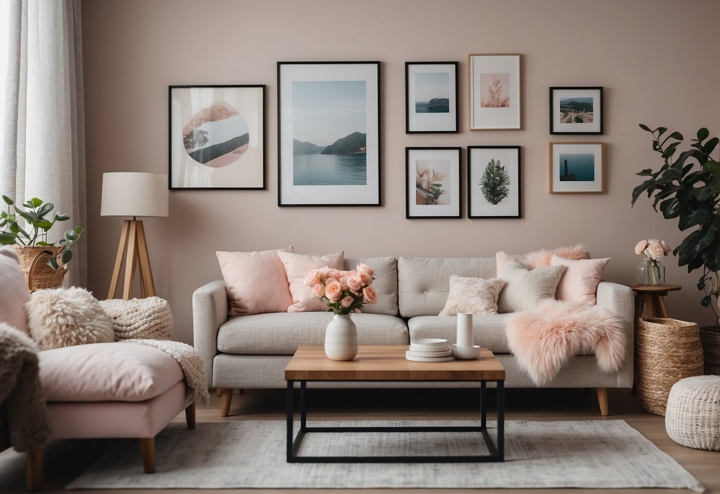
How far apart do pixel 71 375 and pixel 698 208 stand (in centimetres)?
339

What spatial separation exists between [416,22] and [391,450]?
292cm

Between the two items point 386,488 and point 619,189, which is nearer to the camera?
point 386,488

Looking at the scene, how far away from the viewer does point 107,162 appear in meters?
4.22

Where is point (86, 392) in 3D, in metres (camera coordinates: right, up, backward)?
(-1.03, -0.55, -2.25)

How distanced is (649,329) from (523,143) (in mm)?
1552

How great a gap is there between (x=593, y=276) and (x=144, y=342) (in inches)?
98.3

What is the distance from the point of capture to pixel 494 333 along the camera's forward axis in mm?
3170

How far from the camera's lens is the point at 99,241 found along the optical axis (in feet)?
13.9

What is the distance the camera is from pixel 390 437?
9.19 feet

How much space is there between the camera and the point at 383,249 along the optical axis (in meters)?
4.21

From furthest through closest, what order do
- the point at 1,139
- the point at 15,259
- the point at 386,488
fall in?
1. the point at 1,139
2. the point at 15,259
3. the point at 386,488

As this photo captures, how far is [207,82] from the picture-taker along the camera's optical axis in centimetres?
420

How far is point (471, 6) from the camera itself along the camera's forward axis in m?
4.15

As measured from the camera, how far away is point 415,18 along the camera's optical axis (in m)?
4.16

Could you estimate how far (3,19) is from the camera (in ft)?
10.8

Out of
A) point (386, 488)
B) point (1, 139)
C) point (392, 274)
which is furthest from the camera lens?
point (392, 274)

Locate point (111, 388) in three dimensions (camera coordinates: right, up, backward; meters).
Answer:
(-0.94, -0.53, -2.25)

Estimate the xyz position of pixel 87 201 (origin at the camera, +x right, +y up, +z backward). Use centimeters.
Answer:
(-194, 32, -424)

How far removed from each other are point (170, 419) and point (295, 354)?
60cm

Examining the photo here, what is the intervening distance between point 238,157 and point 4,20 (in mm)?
1560

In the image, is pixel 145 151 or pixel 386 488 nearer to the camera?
pixel 386 488
